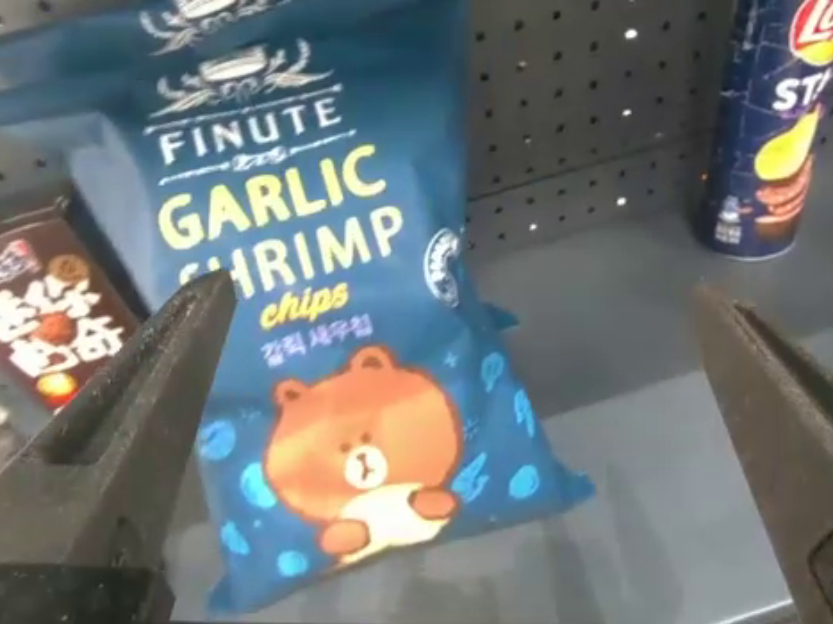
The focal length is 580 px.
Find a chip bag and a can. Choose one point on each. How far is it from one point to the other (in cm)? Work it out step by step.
Chip bag: at (264, 152), depth ≈ 22.7 cm
Can: at (792, 34), depth ≈ 30.3 cm
Gap in the image plane ≈ 27.3 cm
Depth gap = 30.3 - 22.7 = 7.6 cm
Total distance = √(gap in the image plane² + depth gap²) = √(27.3² + 7.6²) = 28.3 cm
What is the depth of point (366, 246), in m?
0.23
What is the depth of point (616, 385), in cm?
35.6
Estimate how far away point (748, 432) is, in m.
0.10
